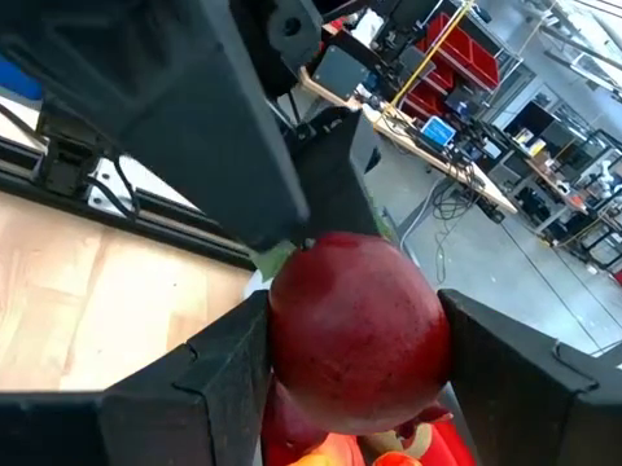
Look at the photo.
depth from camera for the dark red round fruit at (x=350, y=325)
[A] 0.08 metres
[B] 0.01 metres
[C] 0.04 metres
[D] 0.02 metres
A
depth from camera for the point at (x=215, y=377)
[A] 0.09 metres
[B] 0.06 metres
B
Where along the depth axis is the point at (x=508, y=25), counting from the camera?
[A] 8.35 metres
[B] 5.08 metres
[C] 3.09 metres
B
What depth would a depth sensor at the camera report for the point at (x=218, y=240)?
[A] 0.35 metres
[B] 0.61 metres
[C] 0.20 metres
B
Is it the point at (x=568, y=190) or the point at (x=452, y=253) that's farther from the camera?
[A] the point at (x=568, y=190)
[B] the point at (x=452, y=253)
A
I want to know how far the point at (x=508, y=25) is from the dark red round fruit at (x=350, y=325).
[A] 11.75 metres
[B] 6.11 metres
B
